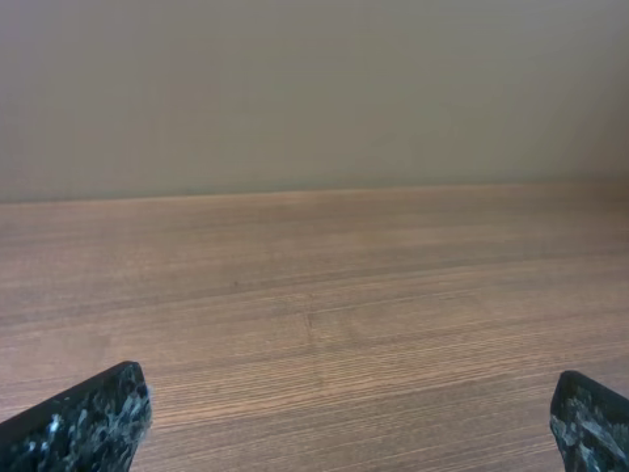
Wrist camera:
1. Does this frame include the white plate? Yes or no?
No.
2. What's the distance between the spot at pixel (447, 404) and the spot at pixel (357, 207), in meters?
They're about 0.333 m apart.
3. Please determine how far apart the spot at pixel (480, 169) and the plain beige wall at (355, 79) are. Use meters. Not visible? Then just say 'None'.
Somewhere around 0.262 m.
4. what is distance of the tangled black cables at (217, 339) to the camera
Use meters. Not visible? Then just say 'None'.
None
